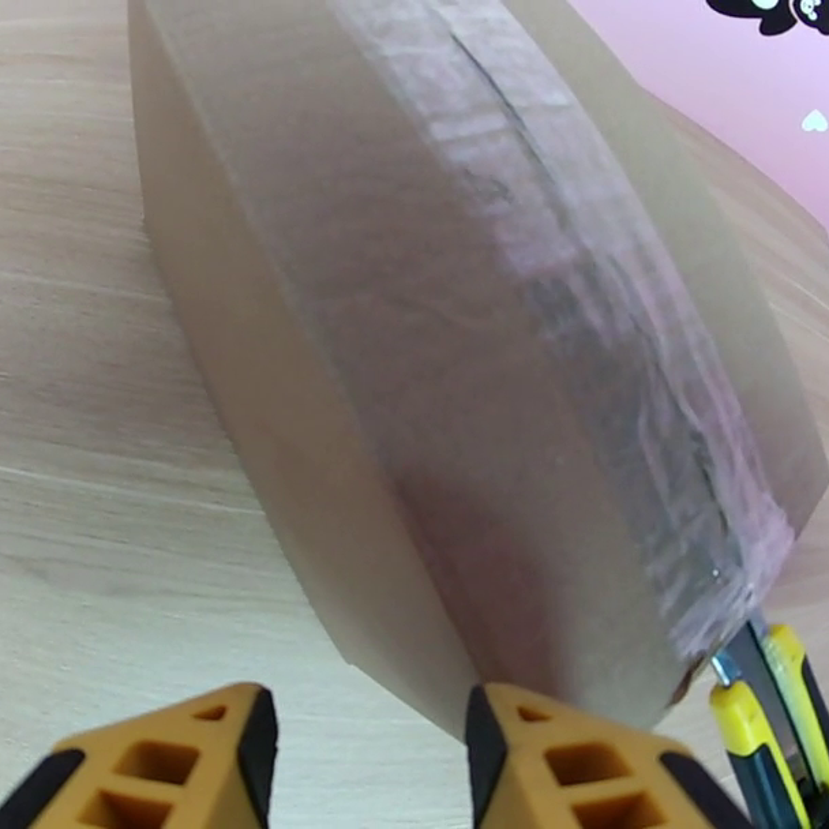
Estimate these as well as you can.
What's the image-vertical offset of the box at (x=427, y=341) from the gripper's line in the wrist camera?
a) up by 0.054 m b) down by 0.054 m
a
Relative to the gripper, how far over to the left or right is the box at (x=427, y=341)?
right by 0.008 m
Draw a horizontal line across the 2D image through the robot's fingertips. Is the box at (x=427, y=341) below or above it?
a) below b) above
b
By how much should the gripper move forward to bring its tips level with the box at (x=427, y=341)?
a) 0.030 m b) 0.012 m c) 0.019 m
a
